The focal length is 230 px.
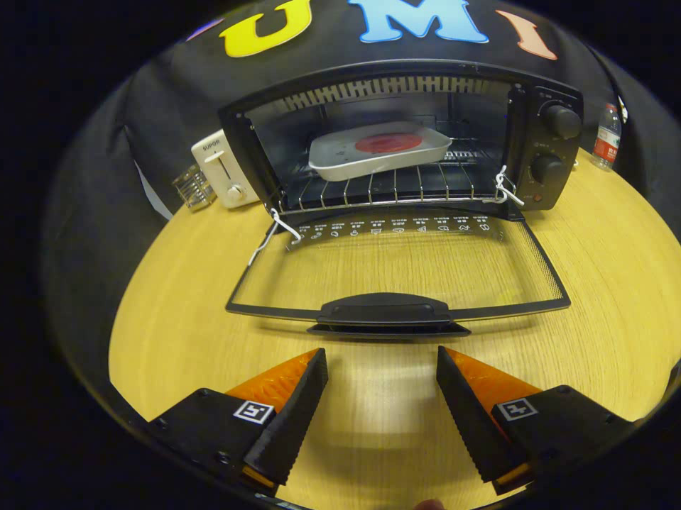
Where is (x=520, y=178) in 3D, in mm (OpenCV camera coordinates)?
(160, -85, 150)

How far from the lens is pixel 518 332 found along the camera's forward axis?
4.37 inches

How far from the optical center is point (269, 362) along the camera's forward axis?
15.2 centimetres

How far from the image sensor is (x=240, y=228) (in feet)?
0.960

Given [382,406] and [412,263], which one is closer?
[382,406]

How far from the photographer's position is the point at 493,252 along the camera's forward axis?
15.9cm

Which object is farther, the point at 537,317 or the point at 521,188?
the point at 521,188

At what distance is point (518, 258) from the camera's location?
0.147 meters

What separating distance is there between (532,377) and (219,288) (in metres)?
0.292

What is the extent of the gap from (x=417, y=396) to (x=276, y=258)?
7.32 inches

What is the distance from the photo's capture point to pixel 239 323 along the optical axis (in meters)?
0.186

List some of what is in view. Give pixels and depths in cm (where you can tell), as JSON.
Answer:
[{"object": "door handle", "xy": [385, 309]}, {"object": "wire rack", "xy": [385, 188]}, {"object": "white tray", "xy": [350, 159]}, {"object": "wooden worktop", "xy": [172, 318]}, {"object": "white toaster", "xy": [224, 169], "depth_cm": 26.8}, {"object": "plastic bottle", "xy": [608, 137]}]

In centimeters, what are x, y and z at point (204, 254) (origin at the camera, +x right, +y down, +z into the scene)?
(-19.4, -0.2, 27.8)

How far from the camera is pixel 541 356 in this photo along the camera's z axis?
0.299ft

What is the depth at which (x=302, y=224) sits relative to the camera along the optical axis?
0.805 ft

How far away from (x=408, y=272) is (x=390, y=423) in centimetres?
13.0

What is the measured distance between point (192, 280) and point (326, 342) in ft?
0.691

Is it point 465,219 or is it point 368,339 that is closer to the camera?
point 368,339
